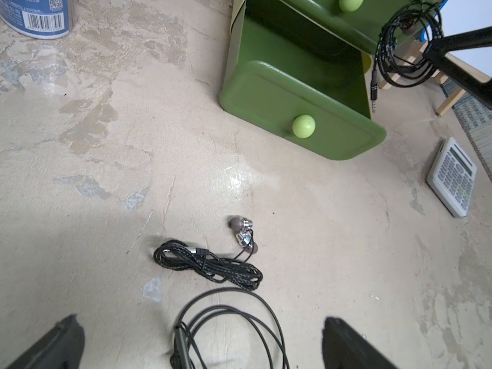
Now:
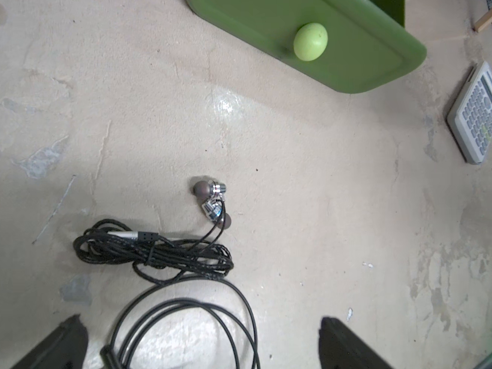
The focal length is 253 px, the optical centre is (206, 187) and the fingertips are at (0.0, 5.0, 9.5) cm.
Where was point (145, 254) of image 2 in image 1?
[200, 263]
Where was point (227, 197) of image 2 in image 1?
[253, 230]
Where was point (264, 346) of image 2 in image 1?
[291, 357]
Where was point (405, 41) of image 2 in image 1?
[370, 125]
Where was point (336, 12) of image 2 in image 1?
[319, 108]
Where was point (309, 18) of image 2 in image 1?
[300, 112]
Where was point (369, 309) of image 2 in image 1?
[382, 338]
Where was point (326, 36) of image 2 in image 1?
[314, 122]
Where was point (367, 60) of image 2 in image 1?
[346, 138]
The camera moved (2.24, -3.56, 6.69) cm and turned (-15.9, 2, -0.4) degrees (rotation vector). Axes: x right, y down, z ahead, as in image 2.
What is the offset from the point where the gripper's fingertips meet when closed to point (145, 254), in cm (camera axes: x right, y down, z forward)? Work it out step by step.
Same point in image 1: (200, 263)
Lens distortion: small
Corrected for the turn = (200, 263) rotated by (15.9, -2, 0.4) degrees = (191, 191)
Parallax in y = 191 − 254 = -63 px
Pixels from centre = 191 − 187 = 4 px
Depth = (focal length × move down − pixels from centre × move ahead) / parallax = (253 × (-3.56) − 4 × 6.69) / (-63) = (-900.68 − 26.76) / (-63) = -927.44 / (-63) = 14.7 cm
Right of the camera ≈ -3.5 cm
Down from the camera ≈ 3.6 cm
From the fingertips = (right, down, depth) − fingertips = (-3.5, 3.6, 14.7) − (0.0, 5.0, 9.5) = (-3.5, -1.4, 5.2) cm
Is that point where the fingertips would close? no
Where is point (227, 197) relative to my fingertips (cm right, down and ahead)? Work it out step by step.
Same point in image 1: (253, 230)
Lens distortion: small
Corrected for the turn = (253, 230) rotated by (15.9, -2, 0.4) degrees = (243, 160)
Parallax in y = 160 − 197 = -37 px
Pixels from centre = 160 − 187 = -27 px
Depth = (focal length × move down − pixels from centre × move ahead) / parallax = (253 × (-3.56) − (-27) × 6.69) / (-37) = (-900.68 − (-180.63)) / (-37) = -720.05 / (-37) = 19.5 cm
Right of the camera = (x − centre x) × depth / focal length = (227 − 206) × 19.5 / 253 = 1.6 cm
Down from the camera = (y − centre y) × depth / focal length = (197 − 187) × 19.5 / 253 = 0.8 cm
From the fingertips = (right, down, depth) − fingertips = (1.6, 0.8, 19.5) − (0.0, 5.0, 9.5) = (1.6, -4.2, 10.0) cm
Is that point where the fingertips would close? no
